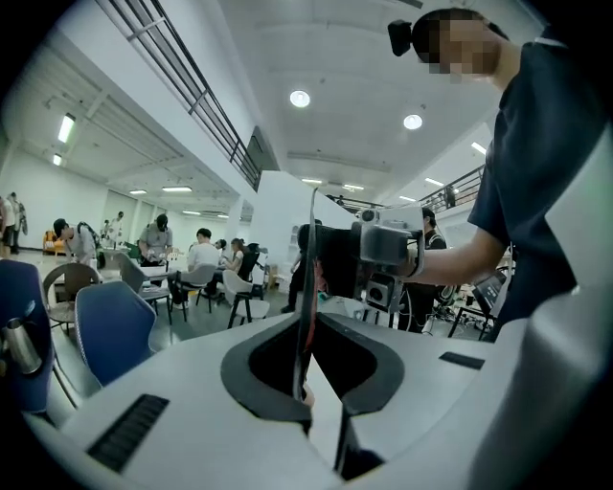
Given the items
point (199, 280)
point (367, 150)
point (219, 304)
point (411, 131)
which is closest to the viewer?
point (199, 280)

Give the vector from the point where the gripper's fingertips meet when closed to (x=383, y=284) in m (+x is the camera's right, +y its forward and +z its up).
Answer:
(0.084, 0.052, 0.002)

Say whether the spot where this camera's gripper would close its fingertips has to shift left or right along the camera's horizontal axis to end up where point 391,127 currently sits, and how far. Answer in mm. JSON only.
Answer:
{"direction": "right", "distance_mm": 3192}

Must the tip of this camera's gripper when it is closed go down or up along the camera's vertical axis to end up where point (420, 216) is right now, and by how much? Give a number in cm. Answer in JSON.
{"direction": "up", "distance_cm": 8.7}

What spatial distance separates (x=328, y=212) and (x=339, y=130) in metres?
3.702

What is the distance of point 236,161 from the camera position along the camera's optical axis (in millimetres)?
3529

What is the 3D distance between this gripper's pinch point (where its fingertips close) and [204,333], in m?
2.153

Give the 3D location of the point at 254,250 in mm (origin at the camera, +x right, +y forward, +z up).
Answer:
(-1061, 2726, -140)

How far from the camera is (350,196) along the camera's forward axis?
398.09 inches

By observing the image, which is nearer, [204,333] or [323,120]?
[204,333]

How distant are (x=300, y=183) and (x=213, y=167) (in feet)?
9.510

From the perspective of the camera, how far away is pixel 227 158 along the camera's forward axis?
10.087 ft

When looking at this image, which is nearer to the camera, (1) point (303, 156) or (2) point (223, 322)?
(2) point (223, 322)

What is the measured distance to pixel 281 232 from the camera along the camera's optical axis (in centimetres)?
454.6

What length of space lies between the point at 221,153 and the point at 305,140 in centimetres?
449.1

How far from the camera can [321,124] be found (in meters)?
4.846

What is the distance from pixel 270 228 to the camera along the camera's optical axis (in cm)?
458.8

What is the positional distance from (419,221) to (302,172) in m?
9.301

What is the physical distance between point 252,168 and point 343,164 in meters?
4.865

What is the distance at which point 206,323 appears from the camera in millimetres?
1646

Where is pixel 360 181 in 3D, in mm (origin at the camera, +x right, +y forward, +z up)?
(3268, 8448, 3904)

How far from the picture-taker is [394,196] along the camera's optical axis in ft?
27.151

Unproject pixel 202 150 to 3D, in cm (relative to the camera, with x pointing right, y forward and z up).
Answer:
(-199.4, 209.1, 174.3)

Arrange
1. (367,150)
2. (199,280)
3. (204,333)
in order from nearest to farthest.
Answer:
(204,333) → (199,280) → (367,150)

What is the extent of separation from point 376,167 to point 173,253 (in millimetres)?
11021

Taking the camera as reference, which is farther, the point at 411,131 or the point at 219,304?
the point at 411,131

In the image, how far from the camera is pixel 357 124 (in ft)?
15.039
